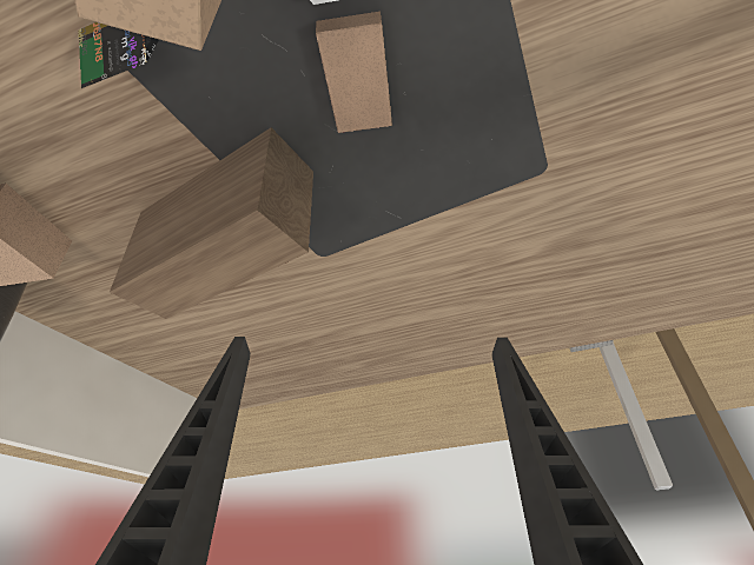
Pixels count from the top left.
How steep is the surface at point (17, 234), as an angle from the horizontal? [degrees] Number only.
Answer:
90
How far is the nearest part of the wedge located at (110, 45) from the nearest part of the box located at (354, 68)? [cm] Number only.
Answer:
13
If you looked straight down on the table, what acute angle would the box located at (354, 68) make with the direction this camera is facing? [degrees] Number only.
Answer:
5
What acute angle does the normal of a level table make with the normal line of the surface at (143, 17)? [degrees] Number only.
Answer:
0
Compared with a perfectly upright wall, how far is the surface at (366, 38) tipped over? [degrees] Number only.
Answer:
90
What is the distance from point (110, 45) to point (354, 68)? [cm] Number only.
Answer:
19
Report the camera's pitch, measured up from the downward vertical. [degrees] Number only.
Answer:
54
